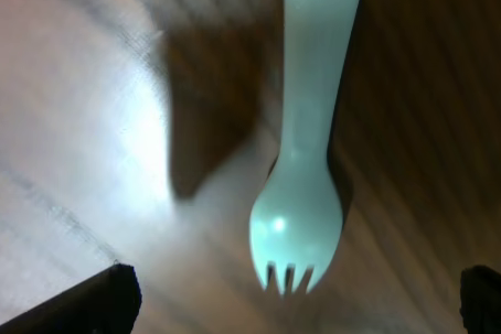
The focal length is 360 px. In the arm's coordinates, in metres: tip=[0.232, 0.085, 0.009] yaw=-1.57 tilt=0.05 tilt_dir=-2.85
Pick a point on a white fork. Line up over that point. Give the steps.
White fork: pixel (297, 213)
Spot straight below the gripper: (290, 248)
Error right in the image: about 0.002 m
Error up in the image: about 0.012 m
Image right, in the arm's axes = (cos(yaw), sin(yaw)) = (cos(-1.57), sin(-1.57)) = (0.001, -1.000)
Image up, in the arm's axes = (-sin(yaw), cos(yaw)) = (1.000, 0.001)
Move = error right * image right + error up * image up = 0.002 * (0.001, -1.000) + 0.012 * (1.000, 0.001) = (0.012, -0.002) m
Goal = tip + move = (0.232, 0.085) + (0.012, -0.002) = (0.244, 0.083) m
Length of the move = sqrt(0.012^2 + (-0.002)^2) = 0.012 m
Lined up before the move (within 0.02 m)? 0.012 < 0.02, so yes
